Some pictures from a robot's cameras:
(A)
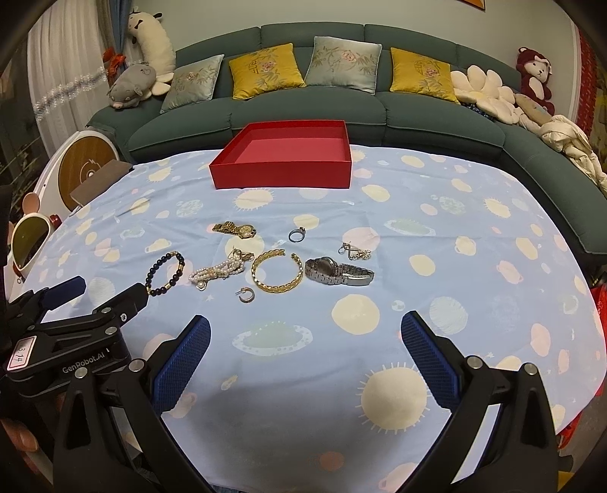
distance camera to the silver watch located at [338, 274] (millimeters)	243
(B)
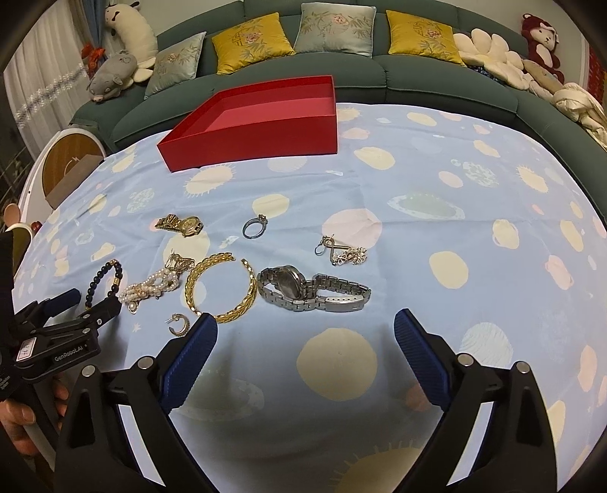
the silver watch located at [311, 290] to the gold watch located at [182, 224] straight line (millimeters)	154
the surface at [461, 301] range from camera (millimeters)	133
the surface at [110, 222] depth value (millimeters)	248
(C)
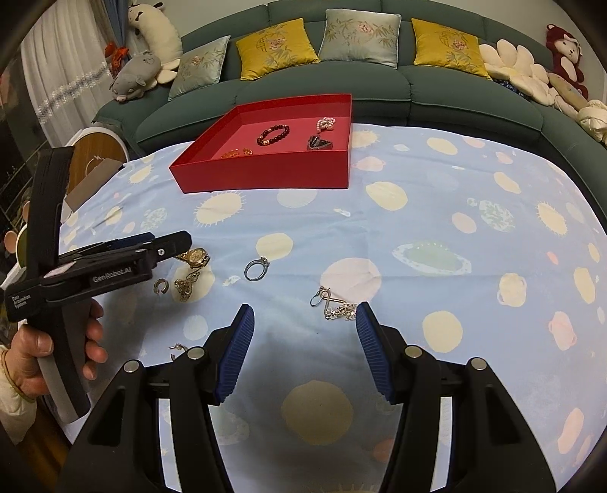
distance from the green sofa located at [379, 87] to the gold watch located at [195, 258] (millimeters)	847
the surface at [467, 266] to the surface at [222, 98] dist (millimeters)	1071
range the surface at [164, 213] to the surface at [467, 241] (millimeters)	376
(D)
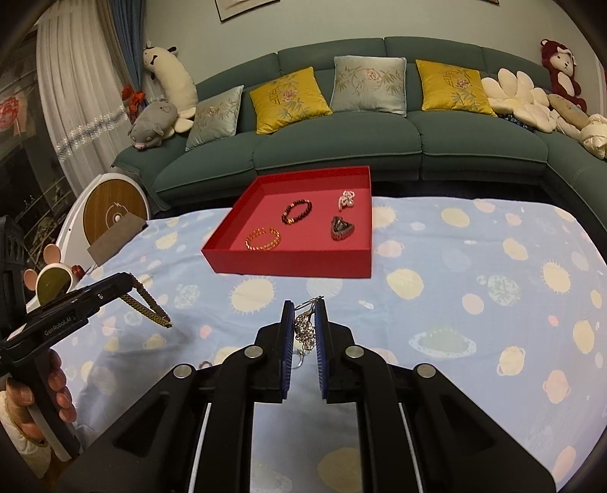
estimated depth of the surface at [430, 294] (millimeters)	239
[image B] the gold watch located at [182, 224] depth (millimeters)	214
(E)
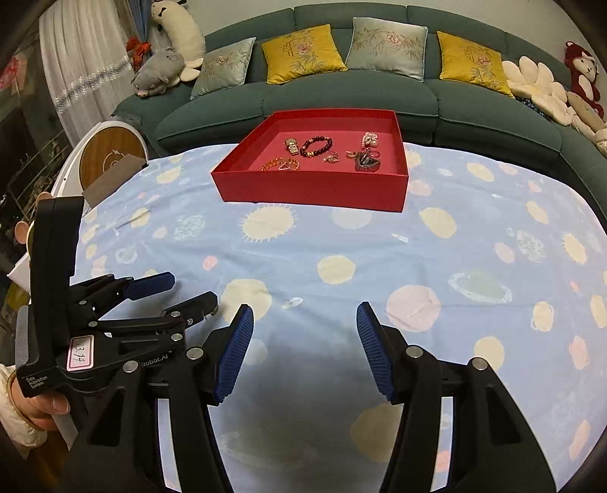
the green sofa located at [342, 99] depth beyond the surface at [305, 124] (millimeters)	319
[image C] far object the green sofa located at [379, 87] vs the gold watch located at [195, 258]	green sofa
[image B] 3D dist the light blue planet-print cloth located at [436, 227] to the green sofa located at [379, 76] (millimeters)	832
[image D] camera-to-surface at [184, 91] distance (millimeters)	1380
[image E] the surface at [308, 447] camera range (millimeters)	117
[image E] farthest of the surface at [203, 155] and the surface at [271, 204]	surface at [203, 155]
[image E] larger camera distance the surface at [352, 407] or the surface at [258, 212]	surface at [258, 212]
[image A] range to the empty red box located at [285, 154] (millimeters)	476
